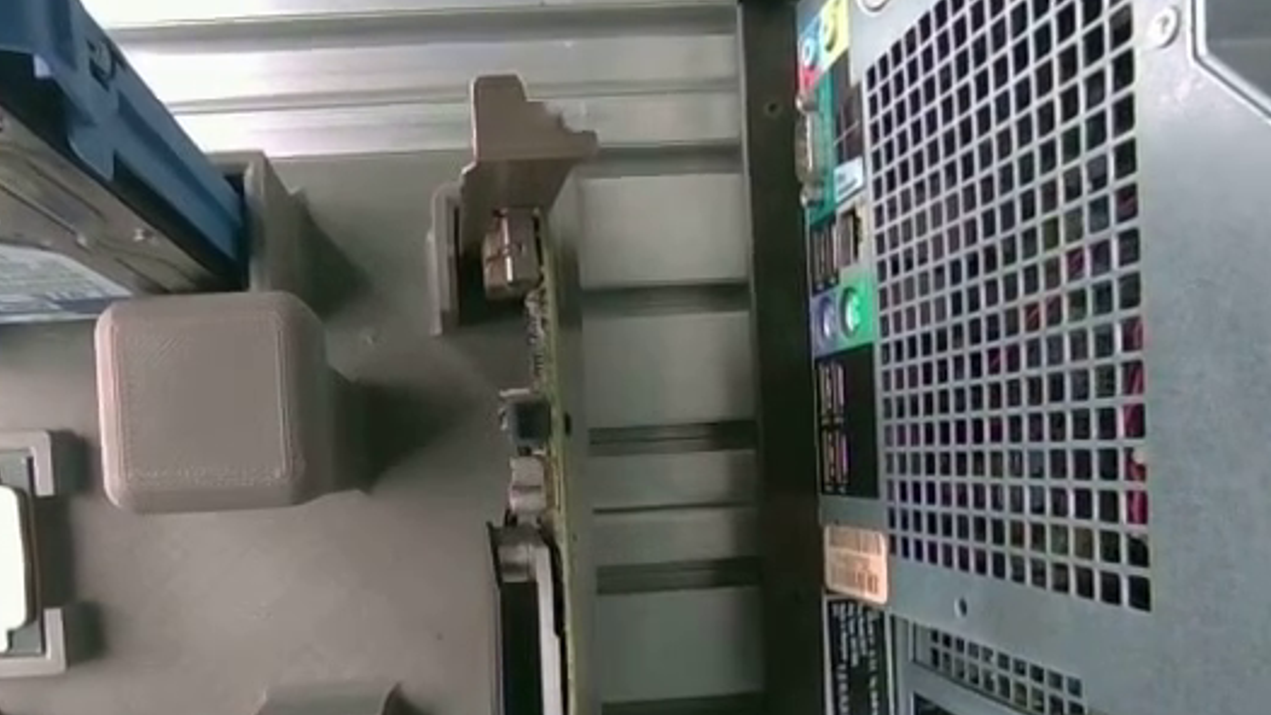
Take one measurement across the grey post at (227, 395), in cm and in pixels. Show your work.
Actual size ≈ 2.9 cm
Edges: (219, 293), (236, 510)
Size in the image = √((236 − 219)² + (510 − 293)²) = 218 px
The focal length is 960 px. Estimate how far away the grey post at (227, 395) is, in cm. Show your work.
Depth = focal length × actual size / size in the image = 960 × 2.9 / 218 = 12.8 cm
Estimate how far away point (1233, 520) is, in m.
0.117
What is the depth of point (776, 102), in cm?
25.2
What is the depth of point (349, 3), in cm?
26.7
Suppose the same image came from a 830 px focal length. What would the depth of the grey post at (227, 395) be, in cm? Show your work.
Depth = focal length × actual size / size in the image = 830 × 2.9 / 218 = 11.0 cm
